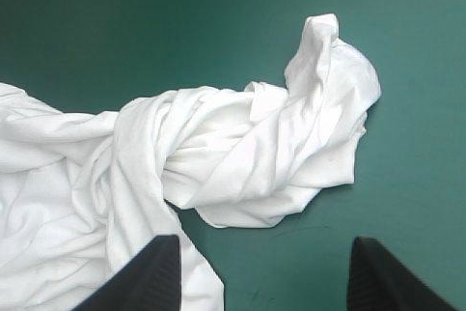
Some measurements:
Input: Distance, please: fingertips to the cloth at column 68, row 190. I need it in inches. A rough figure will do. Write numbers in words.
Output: Ten inches
